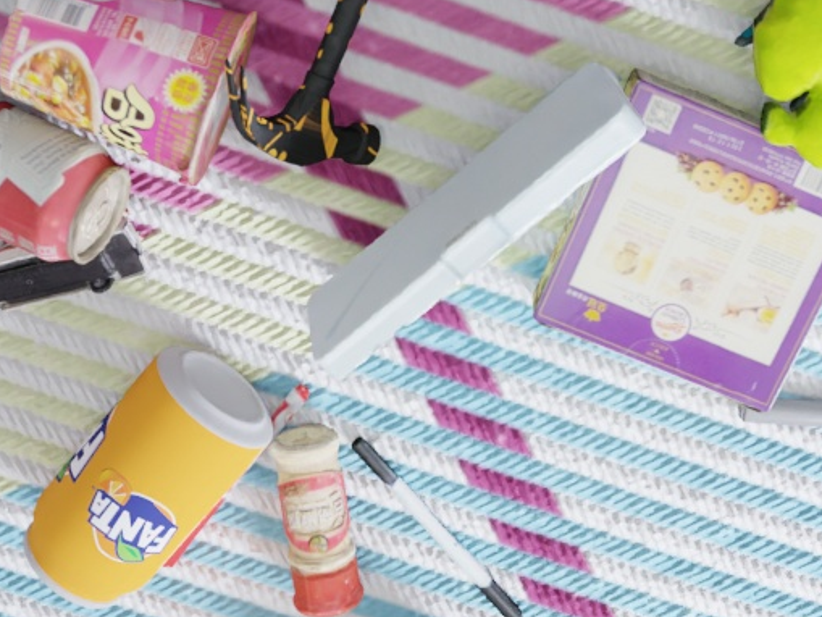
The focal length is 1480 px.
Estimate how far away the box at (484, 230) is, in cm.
75.6
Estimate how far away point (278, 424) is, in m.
0.860
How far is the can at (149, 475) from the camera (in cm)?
83.0
